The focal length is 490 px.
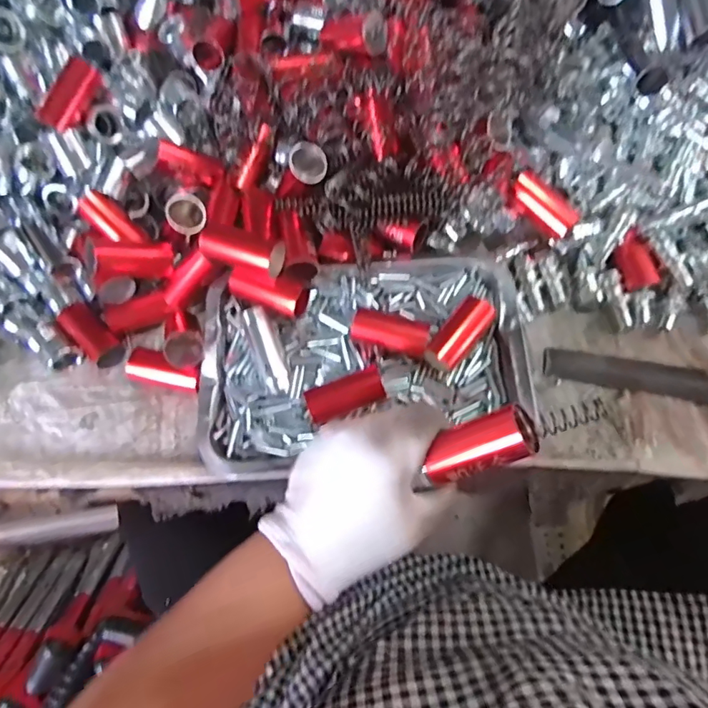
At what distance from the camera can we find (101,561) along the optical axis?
2.651 ft

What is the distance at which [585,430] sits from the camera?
396 millimetres

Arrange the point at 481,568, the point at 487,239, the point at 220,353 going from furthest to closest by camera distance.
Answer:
the point at 481,568, the point at 487,239, the point at 220,353

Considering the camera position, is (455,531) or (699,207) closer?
(699,207)

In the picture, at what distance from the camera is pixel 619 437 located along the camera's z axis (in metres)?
0.388

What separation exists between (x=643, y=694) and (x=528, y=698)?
0.062 m

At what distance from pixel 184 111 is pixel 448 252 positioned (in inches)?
10.78

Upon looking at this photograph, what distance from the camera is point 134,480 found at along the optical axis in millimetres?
384

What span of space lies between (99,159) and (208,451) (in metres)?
0.285

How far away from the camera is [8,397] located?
1.385 feet

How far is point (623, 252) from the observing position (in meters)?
0.427

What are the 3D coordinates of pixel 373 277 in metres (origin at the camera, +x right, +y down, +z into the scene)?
(0.017, -0.066, 0.422)

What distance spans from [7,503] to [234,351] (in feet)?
0.717

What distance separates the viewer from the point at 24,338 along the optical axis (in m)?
0.420

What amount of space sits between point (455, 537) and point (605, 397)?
611 millimetres

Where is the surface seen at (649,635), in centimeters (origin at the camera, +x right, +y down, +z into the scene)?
(27.8, 26.6, 46.1)

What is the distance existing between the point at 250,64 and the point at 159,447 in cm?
36.7

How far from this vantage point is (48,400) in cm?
41.8

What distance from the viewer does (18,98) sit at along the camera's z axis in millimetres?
427

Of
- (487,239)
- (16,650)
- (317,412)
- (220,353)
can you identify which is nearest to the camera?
(317,412)

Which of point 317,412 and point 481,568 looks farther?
point 481,568

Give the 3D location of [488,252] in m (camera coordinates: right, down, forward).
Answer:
(0.127, -0.096, 0.462)

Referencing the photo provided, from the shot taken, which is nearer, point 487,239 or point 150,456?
point 150,456
